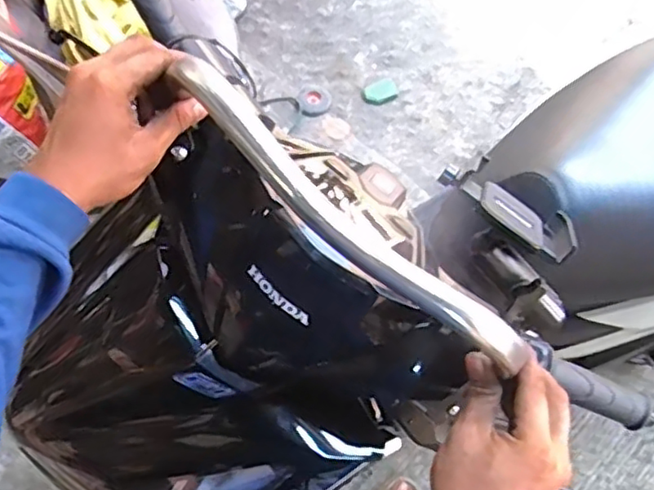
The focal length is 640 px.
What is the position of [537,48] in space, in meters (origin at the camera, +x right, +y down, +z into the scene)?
(0.556, -0.516, 1.788)

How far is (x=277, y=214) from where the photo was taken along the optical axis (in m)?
0.489

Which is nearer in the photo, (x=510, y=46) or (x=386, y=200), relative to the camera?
(x=386, y=200)

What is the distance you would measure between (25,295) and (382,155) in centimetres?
135.4

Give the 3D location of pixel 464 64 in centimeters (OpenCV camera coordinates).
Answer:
(36.4, -47.8, 178.9)

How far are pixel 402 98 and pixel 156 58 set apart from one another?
1363 mm

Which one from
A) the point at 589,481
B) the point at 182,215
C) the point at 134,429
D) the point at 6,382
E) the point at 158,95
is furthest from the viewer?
the point at 589,481

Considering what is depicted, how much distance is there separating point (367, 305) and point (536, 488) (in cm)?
17.5

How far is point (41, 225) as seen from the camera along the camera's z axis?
0.424 m

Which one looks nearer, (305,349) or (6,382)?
(6,382)

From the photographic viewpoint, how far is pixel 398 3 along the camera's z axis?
1.837 m

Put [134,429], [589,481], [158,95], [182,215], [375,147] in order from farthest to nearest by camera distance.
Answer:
[375,147], [589,481], [134,429], [182,215], [158,95]

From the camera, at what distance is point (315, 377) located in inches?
22.51

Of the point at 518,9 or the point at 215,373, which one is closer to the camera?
the point at 215,373

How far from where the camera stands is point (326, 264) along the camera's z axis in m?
0.487

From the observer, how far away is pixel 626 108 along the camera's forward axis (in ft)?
3.002

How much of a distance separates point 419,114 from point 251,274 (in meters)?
1.331

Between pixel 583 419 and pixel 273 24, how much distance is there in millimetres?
1300

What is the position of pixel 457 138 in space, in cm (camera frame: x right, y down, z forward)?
(34.0, -27.6, 173.6)

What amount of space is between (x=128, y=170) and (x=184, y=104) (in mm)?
68

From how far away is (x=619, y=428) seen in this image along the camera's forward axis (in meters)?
1.466

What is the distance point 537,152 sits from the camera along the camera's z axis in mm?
901

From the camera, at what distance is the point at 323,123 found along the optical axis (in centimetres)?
172.8
